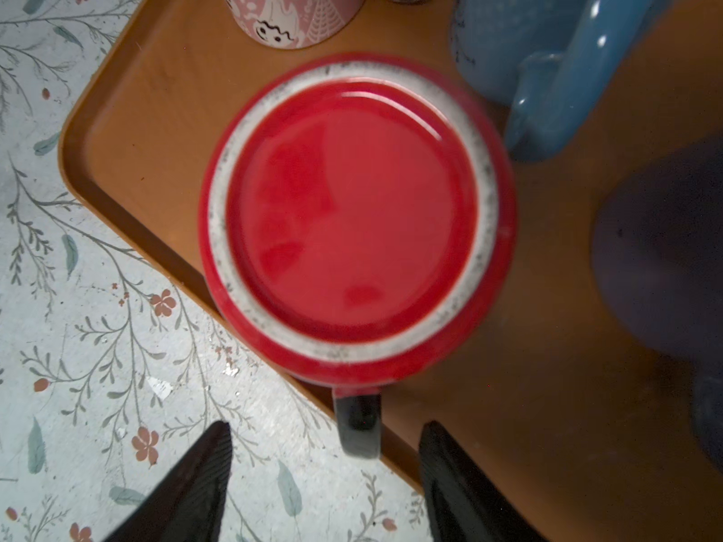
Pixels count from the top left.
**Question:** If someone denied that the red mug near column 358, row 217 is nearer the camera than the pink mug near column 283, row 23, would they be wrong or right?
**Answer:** wrong

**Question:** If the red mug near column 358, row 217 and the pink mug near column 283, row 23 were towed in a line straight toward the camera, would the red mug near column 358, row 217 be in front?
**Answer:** yes

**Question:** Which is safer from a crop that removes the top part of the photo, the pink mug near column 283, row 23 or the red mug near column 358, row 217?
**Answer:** the red mug

